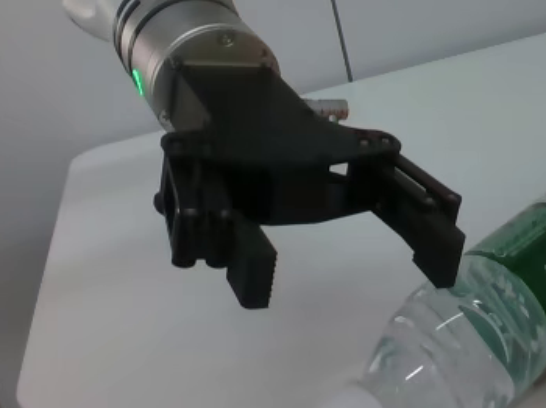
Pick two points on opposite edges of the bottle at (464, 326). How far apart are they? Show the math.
True span ≈ 6.0 cm
Edges: (424, 284), (526, 391)
Span in pixels = √((526 - 424)² + (391 - 284)²) = 148 px
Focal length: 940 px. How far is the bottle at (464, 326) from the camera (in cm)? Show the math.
Depth = focal length × true span / span in pixels = 940 × 6.0 / 148 = 38.1 cm
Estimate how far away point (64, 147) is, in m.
0.878
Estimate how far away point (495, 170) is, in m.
0.646
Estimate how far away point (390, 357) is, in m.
0.369
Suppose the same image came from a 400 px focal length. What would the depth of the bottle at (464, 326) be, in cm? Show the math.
Depth = focal length × true span / span in pixels = 400 × 6.0 / 148 = 16.2 cm
